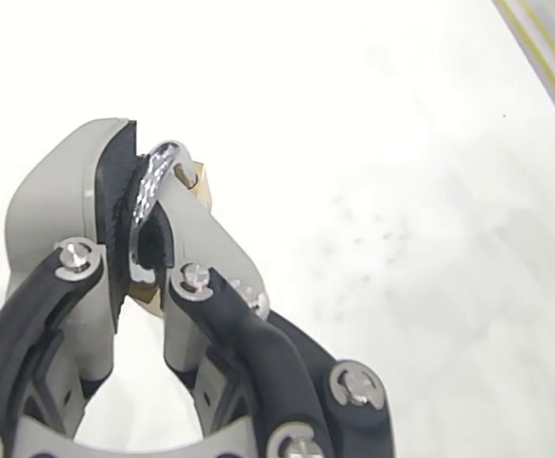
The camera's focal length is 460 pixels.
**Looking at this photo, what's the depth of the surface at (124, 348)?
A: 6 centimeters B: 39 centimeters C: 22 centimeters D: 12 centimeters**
C

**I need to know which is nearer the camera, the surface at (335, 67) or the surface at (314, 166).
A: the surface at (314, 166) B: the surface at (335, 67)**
A

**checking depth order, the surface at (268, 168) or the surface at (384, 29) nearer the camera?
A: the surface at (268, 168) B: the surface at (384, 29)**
A

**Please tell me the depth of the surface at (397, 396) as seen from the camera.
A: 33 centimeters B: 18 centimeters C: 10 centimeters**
A

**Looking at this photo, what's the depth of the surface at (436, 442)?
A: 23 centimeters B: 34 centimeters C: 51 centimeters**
B

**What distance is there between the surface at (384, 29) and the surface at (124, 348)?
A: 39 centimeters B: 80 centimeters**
A

